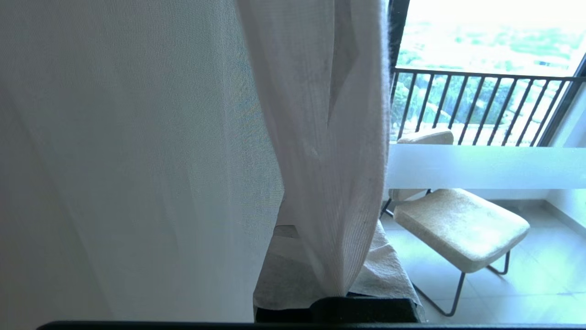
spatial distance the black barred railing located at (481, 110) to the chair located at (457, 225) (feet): 3.2
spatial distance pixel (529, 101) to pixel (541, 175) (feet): 7.0
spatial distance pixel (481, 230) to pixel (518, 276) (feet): 1.9
